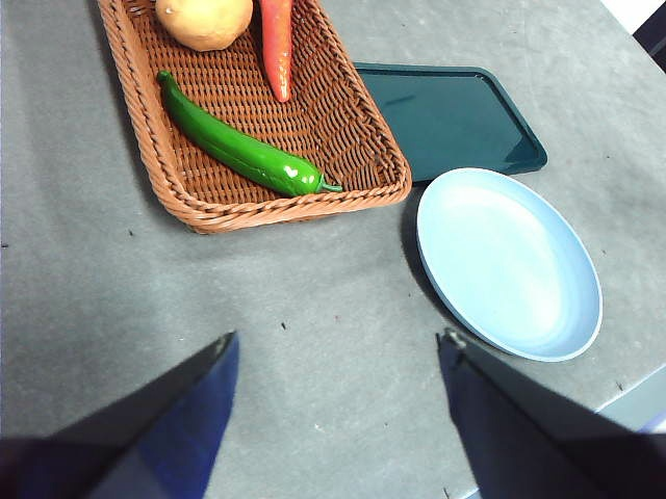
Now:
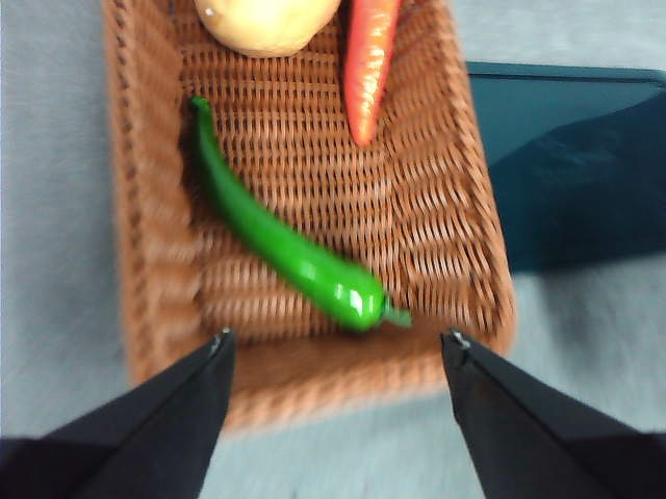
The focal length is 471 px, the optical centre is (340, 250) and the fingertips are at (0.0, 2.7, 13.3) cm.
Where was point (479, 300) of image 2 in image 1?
[384, 168]
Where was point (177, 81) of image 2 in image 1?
[148, 65]
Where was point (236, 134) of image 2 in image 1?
[194, 97]
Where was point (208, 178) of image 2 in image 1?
[181, 114]
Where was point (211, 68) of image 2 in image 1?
[169, 60]
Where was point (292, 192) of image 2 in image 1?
[241, 130]
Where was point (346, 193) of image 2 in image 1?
[278, 131]
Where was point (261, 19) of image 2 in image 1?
[203, 13]
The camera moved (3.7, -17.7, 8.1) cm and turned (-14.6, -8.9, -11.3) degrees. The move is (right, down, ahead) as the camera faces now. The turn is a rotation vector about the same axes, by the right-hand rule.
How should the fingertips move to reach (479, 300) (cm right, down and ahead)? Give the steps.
In image 1: (384, 168)
Lens distortion: small
With the camera's turn undone = (384, 168) rotated by (14.6, 8.9, 11.3) degrees = (496, 51)
Shift in y = 51 − 300 = -249 px
Pixels from centre = 51 − 250 = -199 px
Depth = (focal length × move down − pixels from centre × move ahead) / shift = (471 × (-17.7) − (-199) × 8.1) / (-249) = (-8336.7 − (-1611.9)) / (-249) = -6724.8 / (-249) = 27.0 cm
Right of the camera = (x − centre x) × depth / focal length = (479 − 340) × 27.0 / 471 = 8.0 cm
Down from the camera = (y − centre y) × depth / focal length = (300 − 250) × 27.0 / 471 = 2.9 cm
From the fingertips = (right, down, depth) − fingertips = (8.0, 2.9, 27.0) − (0.0, 2.7, 13.3) = (8.0, 0.2, 13.7) cm
If I closed now, would that point be between the fingertips? no
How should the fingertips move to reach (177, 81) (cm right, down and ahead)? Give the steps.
In image 1: (148, 65)
Lens distortion: small
With the camera's turn undone = (148, 65) rotated by (14.6, 8.9, 11.3) degrees = (262, -111)
Shift in y = -111 − 81 = -192 px
Pixels from centre = -111 − 250 = -361 px
Depth = (focal length × move down − pixels from centre × move ahead) / shift = (471 × (-17.7) − (-361) × 8.1) / (-192) = (-8336.7 − (-2924.1)) / (-192) = -5412.6 / (-192) = 28.2 cm
Right of the camera = (x − centre x) × depth / focal length = (177 − 340) × 28.2 / 471 = -9.8 cm
Down from the camera = (y − centre y) × depth / focal length = (81 − 250) × 28.2 / 471 = -10.1 cm
From the fingertips = (right, down, depth) − fingertips = (-9.8, -10.1, 28.2) − (0.0, 2.7, 13.3) = (-9.8, -12.8, 14.9) cm
If I closed now, would that point be between the fingertips? no
